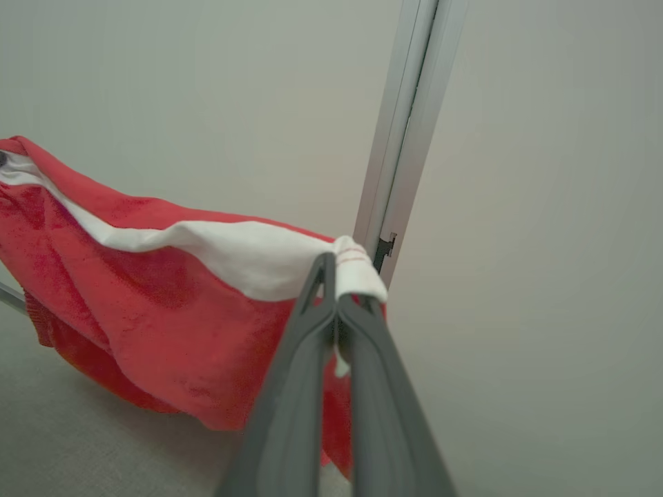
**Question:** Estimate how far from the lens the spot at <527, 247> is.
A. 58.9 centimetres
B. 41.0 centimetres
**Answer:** B

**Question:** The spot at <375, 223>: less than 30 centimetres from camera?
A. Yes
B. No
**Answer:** B

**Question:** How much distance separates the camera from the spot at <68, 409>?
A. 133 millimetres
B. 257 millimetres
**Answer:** B

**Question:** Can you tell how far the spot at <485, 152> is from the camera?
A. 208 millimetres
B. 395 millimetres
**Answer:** B

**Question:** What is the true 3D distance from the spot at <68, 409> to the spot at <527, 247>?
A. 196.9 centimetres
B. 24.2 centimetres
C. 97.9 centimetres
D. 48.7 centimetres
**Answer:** D

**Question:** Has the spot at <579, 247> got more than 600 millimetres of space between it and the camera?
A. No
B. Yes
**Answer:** A

